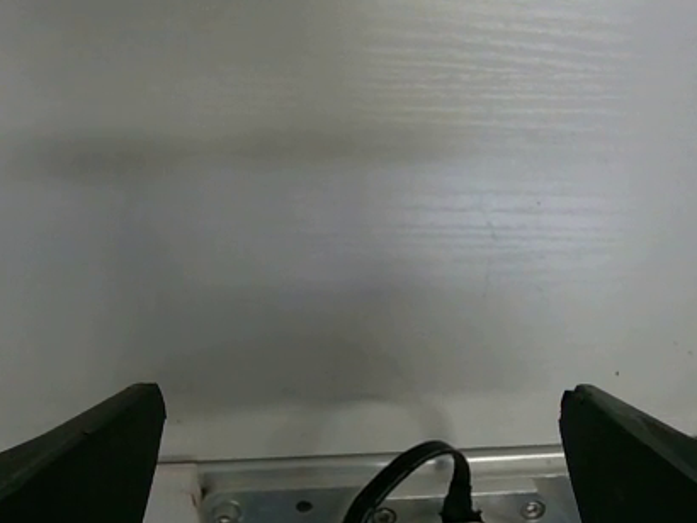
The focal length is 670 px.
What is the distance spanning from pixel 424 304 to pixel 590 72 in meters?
0.092

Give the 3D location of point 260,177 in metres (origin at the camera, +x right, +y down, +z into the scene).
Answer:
(-0.027, -0.026, 0.213)

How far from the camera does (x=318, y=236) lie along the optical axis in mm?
222

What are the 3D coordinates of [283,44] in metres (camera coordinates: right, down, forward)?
(-0.019, -0.063, 0.198)

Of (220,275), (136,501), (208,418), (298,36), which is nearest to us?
(136,501)

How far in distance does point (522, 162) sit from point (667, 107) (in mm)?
48

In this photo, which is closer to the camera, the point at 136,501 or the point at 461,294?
the point at 136,501

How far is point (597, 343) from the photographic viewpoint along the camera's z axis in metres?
0.244

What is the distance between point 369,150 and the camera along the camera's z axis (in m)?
0.211

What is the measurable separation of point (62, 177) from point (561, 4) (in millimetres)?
159

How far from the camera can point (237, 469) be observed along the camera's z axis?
0.847 feet

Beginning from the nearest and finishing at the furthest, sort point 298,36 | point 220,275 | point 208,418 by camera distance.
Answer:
point 298,36
point 220,275
point 208,418

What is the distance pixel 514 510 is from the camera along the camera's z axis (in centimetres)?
24.6

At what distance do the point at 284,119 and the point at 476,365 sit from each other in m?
0.113

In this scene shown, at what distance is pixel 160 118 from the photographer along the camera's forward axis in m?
0.205

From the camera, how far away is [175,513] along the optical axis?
25.8cm

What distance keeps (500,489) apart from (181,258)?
14.7 centimetres

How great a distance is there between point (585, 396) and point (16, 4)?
0.181 meters

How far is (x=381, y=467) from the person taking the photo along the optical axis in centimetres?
25.8

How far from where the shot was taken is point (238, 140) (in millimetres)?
208

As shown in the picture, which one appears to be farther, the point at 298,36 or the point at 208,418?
the point at 208,418

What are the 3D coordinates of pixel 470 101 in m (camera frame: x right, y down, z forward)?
(0.037, -0.049, 0.206)

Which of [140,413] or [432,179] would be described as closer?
[140,413]
